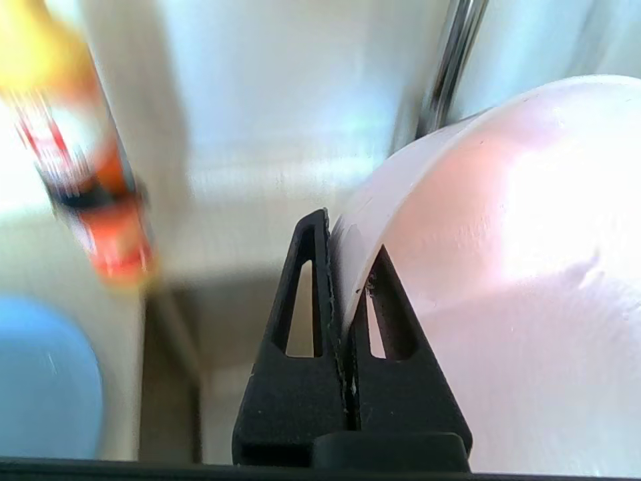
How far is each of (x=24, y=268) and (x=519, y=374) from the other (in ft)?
1.345

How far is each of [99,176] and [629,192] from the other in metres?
0.290

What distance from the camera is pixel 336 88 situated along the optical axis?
1.332ft

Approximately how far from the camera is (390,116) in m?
0.441

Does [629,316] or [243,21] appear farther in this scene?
[243,21]

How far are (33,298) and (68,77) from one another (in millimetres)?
216

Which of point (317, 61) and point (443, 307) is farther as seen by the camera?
point (317, 61)

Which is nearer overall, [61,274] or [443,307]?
[443,307]

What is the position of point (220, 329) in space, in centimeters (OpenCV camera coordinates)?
(-10.2, 9.0, 43.4)

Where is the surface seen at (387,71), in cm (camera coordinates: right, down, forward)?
(6.0, -15.4, 40.3)

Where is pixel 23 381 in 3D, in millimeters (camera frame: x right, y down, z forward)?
(-218, 103, 302)

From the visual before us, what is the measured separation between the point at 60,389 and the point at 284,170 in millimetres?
284

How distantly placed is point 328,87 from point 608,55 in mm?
273

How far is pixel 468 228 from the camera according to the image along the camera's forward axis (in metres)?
0.155

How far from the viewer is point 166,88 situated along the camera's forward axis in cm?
37.2

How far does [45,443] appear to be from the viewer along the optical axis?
10.71 inches

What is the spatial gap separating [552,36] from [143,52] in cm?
36.1

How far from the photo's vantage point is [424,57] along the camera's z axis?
1.321 ft

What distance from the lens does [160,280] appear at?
38.9 cm

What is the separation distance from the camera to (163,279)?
0.391m

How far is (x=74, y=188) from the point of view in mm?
283
